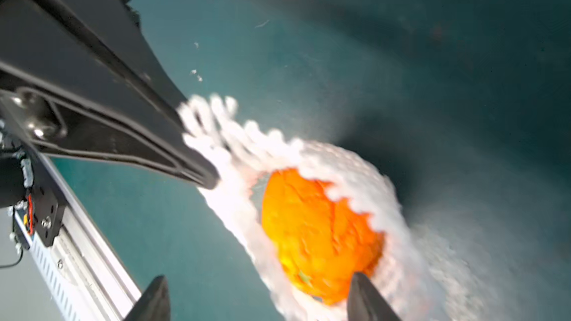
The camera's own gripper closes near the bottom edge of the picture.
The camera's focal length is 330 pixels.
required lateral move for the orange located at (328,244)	right
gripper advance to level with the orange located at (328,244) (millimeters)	33
